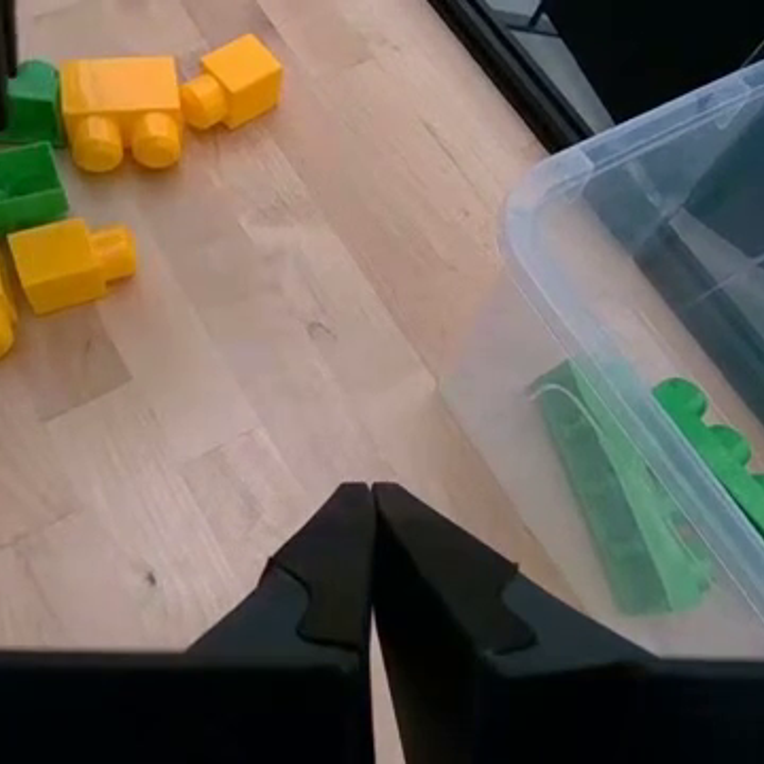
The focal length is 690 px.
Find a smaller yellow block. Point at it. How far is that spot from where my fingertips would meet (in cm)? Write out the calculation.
Where the fingertips would meet: at (375, 503), depth: about 10.9 cm
Smaller yellow block: at (73, 262), depth: about 33.3 cm
Forward = object depth - fingertip depth = 33.3 - 10.9 = 22.4 cm
Right of the fingertips: about -12.5 cm
Down from the fingertips: about -7.9 cm
Total distance = sqrt(forward^2 + right^2 + down^2) = sqrt(22.4^2 + (-12.5)^2 + (-7.9)^2) = 26.8 cm
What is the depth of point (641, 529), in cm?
26.7
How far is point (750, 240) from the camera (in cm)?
33.4
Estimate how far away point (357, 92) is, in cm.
43.7
